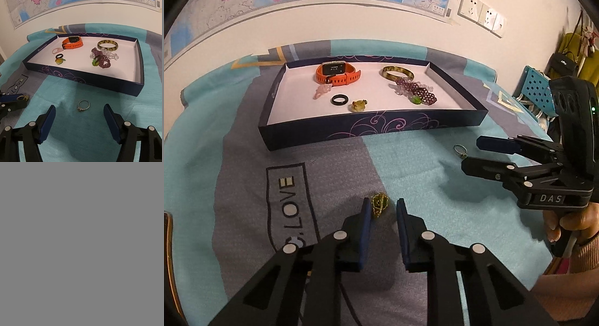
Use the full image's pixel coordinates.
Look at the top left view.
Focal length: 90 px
- Depth estimate for the small gold beaded ornament @ <22, 98>, please. Round it.
- 16 cm
- Depth to the dark blue tray @ <78, 77>, please. Round it.
- 16 cm
- Compared with the spot at <74, 27>, is the spot at <47, 71> closer to the camera?
- yes
- what is distance of the spot at <125, 112> to the camera
Round it.
- 11 cm
- How far away does the spot at <21, 131> sit from the point where this was shot? Round it.
- 6 cm
- Judging from the image, how far is the dark blue tray @ <78, 77> from the small gold beaded ornament @ <22, 98>? Round it.
- 12 cm
